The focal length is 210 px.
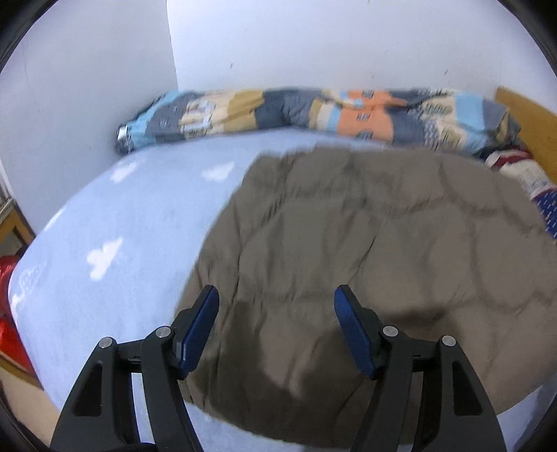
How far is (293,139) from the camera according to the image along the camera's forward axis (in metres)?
0.58

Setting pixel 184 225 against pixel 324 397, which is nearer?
pixel 324 397

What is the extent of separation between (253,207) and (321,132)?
534 millimetres

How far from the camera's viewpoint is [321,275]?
0.15 m

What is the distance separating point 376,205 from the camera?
0.579ft

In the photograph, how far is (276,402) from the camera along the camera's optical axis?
0.09 m

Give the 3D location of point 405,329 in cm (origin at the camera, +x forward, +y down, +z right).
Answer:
(10.8, 6.1, 8.1)

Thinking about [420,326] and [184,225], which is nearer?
[420,326]

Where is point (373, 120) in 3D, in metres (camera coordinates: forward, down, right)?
(0.541, -0.342, 0.292)

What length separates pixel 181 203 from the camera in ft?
1.22

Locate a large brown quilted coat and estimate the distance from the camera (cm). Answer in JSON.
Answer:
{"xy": [366, 250], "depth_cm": 15.1}

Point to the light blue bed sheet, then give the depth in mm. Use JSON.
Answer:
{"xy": [132, 223], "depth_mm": 342}

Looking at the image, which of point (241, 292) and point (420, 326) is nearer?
point (420, 326)

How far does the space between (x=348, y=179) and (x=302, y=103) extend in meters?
0.52

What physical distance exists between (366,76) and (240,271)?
114.2 cm

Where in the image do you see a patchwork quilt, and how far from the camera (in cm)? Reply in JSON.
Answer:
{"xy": [313, 115], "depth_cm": 58.9}

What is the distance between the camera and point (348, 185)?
0.664 feet

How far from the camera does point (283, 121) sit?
0.65 meters

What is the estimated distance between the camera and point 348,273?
143 millimetres

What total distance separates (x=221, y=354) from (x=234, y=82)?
1242mm
